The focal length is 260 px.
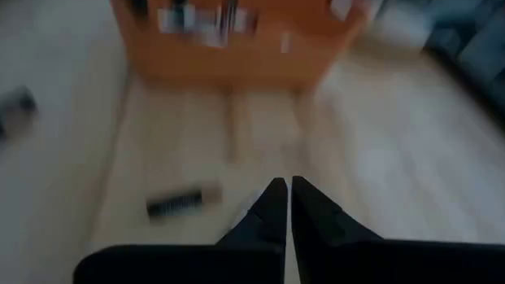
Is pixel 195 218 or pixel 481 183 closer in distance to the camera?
pixel 195 218

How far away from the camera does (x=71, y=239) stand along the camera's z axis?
0.131 m

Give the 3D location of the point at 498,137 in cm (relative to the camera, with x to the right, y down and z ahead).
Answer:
(26.5, -0.5, 27.9)

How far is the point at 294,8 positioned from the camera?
0.304 meters

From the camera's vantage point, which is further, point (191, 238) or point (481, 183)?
point (481, 183)

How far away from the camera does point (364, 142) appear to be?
0.226 meters

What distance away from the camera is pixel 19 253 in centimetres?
12.3

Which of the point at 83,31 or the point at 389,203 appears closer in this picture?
the point at 389,203

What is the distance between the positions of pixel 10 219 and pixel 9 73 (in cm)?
11.9

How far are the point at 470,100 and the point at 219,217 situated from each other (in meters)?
0.345

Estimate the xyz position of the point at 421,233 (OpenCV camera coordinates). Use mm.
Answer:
(116, 63, 179)

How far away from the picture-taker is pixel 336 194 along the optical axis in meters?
0.184

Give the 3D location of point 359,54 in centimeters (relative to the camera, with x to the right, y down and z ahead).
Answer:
(13.4, -10.9, 33.0)

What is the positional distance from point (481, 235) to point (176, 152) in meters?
0.227

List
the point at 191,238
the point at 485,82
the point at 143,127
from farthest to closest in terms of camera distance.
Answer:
the point at 485,82 → the point at 143,127 → the point at 191,238

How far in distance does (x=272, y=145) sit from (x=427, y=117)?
186 mm

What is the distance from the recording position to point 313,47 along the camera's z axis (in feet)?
0.682

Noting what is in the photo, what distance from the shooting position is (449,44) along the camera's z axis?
1.212ft

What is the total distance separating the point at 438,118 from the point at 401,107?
42 millimetres

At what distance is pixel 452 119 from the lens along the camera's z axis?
0.928 feet

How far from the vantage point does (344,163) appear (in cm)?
20.6

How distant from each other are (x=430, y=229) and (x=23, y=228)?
0.245m

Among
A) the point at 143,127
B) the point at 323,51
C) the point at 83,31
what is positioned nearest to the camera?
the point at 143,127
